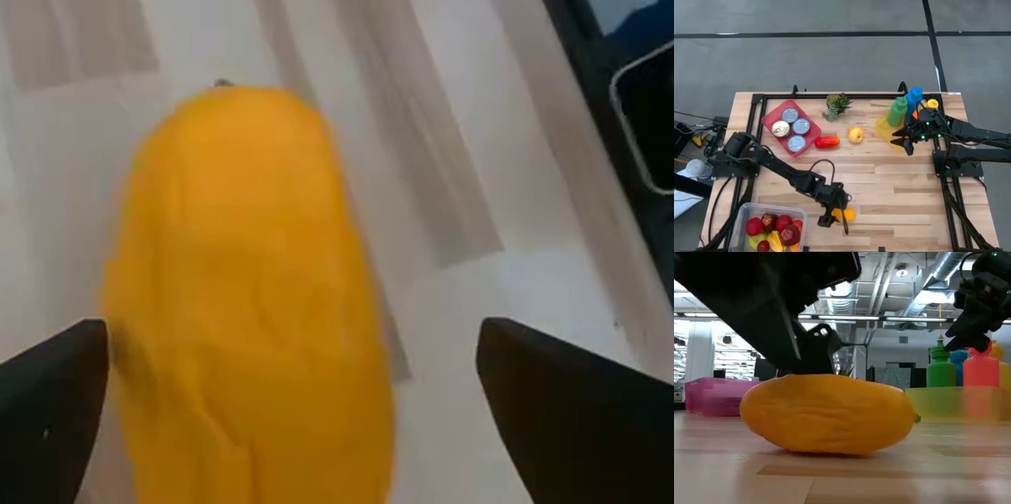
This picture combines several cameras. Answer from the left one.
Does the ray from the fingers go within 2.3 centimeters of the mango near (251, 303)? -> Yes
